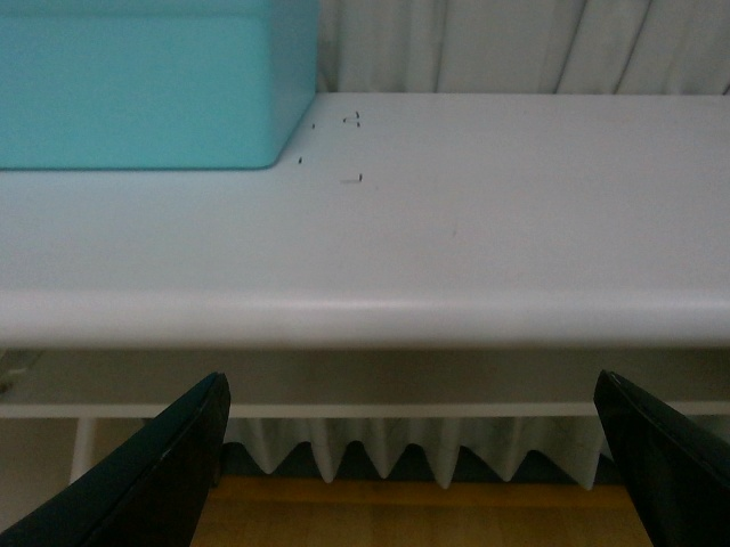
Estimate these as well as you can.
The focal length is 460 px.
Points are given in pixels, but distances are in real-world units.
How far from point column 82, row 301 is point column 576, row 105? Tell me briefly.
The distance is about 569 mm.
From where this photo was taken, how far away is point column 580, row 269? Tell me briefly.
250 mm, roughly.
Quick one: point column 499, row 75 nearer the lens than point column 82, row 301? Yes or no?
No
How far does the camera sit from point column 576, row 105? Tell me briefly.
Approximately 557 mm.
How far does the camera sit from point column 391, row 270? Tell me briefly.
Estimated at 246 mm.
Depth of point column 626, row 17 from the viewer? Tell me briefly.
507 mm or so.
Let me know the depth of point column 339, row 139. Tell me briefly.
439 mm, roughly.
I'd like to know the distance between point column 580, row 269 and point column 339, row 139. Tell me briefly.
Close to 270 mm.
